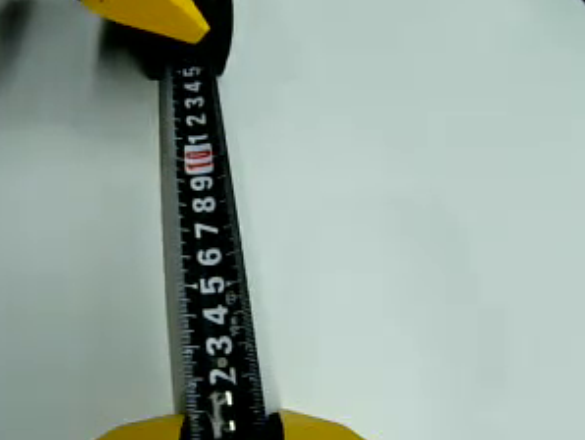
- farther from viewpoint point [238, 205] vs point [317, 61]: point [317, 61]
- point [132, 264] observed depth: 0.14m
- depth to point [319, 8]: 0.22m
- front-most of point [344, 169], point [144, 368]: point [144, 368]
